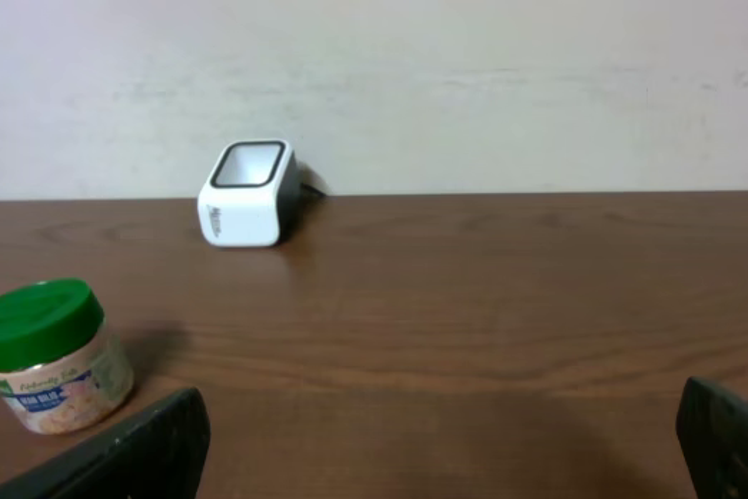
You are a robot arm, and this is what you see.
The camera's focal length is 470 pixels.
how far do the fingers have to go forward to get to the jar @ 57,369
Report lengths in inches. About 5.9 inches.
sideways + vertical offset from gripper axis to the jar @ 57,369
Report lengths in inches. 9.0 inches left and 4.2 inches down.
